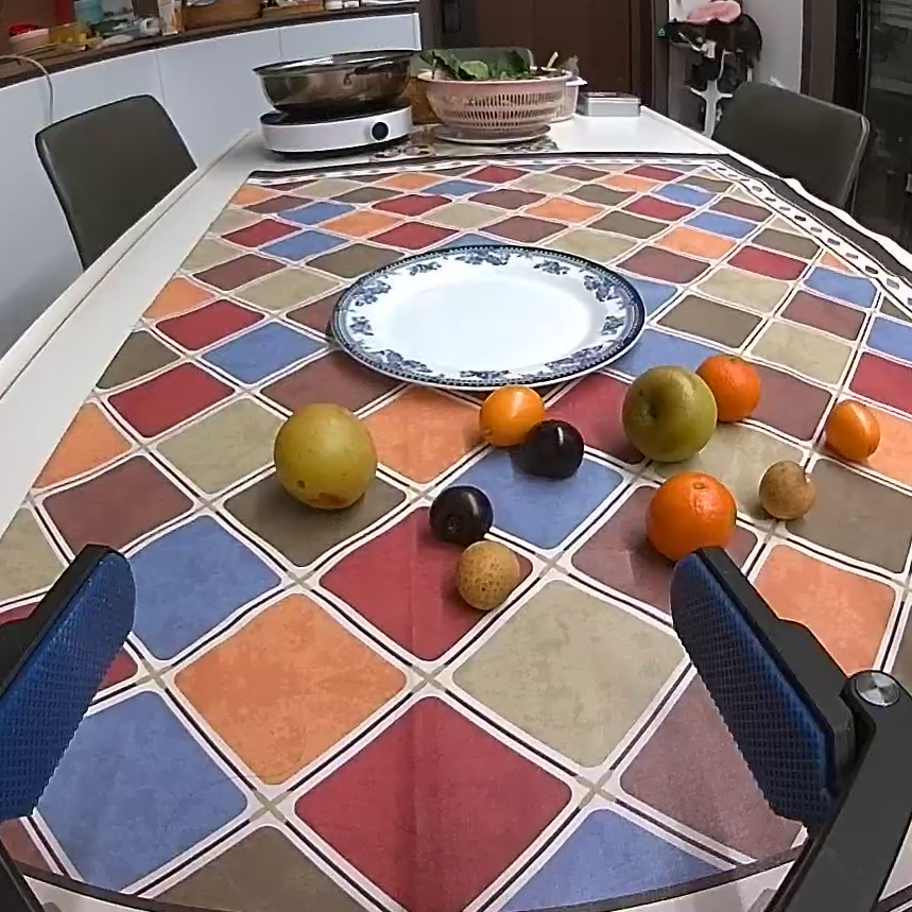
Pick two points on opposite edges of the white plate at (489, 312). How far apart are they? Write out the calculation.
True size ≈ 22.2 cm
Opposite edges: (330, 329), (642, 304)
Size in the image = √((642 - 330)² + (329 - 304)²) = 313 px
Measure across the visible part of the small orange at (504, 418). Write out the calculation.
True size ≈ 3.6 cm
Opposite edges: (484, 440), (532, 390)
Size in the image = √((532 - 484)² + (440 - 390)²) = 69 px
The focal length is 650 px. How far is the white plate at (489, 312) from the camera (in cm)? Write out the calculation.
Distance from the camera = focal length × true size / size in the image = 650 × 22.2 / 313 = 46.1 cm
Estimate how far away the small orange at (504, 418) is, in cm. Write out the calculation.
Distance from the camera = focal length × true size / size in the image = 650 × 3.6 / 69 = 33.9 cm
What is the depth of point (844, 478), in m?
0.290
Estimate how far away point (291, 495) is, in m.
0.322
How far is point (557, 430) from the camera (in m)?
0.315
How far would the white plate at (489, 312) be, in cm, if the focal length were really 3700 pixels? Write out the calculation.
Distance from the camera = focal length × true size / size in the image = 3700 × 22.2 / 313 = 262.4 cm
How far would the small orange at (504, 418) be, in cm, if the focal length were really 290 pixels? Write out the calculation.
Distance from the camera = focal length × true size / size in the image = 290 × 3.6 / 69 = 15.1 cm
